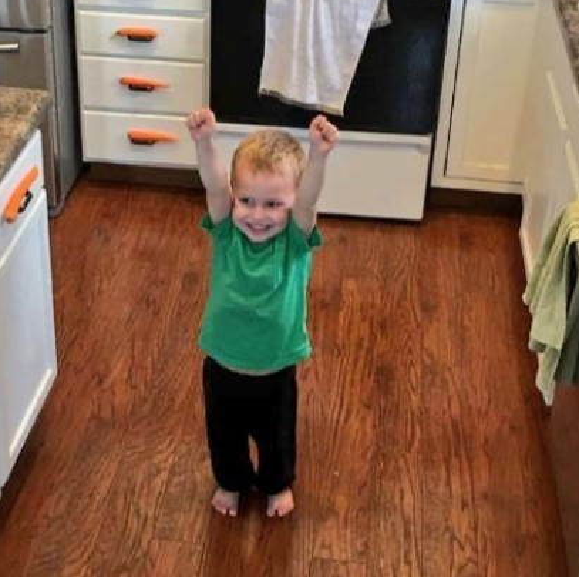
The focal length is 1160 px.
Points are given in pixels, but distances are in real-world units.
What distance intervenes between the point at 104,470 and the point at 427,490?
749 mm

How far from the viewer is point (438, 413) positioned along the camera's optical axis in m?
2.95

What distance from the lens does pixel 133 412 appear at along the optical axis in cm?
288

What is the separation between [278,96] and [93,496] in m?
1.47

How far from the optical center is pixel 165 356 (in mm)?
3098

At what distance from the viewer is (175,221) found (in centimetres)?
377

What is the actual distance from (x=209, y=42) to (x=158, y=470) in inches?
57.9

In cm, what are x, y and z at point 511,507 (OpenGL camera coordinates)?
(50, -49, -265)

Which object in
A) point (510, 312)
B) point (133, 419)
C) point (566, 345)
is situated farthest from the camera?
point (510, 312)

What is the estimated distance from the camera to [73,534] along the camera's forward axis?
8.20ft

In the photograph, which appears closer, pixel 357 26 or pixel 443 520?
pixel 443 520

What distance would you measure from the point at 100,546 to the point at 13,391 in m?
0.39

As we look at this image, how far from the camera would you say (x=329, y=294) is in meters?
3.43

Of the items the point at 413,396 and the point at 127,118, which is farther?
the point at 127,118

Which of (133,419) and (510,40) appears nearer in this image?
(133,419)

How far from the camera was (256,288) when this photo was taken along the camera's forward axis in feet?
7.17

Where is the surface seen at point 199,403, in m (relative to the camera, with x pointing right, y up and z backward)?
(-0.23, -0.29, -2.92)

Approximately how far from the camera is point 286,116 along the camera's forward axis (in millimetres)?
3610

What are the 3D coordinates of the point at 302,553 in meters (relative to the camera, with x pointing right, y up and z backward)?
(0.03, -0.57, -2.49)

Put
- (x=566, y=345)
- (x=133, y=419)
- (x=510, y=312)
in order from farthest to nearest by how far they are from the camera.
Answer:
(x=510, y=312)
(x=133, y=419)
(x=566, y=345)

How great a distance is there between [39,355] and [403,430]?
35.9 inches

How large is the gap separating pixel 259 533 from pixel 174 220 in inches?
58.6

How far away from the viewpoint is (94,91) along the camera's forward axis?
372 centimetres
